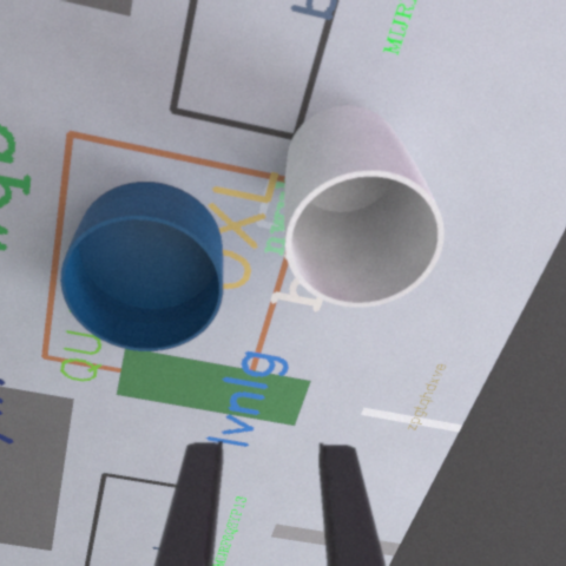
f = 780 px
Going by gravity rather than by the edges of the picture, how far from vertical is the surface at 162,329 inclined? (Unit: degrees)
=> approximately 2 degrees
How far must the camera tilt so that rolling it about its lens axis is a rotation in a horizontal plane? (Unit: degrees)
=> approximately 33 degrees
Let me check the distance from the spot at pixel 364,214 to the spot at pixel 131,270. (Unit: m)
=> approximately 0.08 meters
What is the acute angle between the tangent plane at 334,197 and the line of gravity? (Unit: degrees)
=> approximately 90 degrees
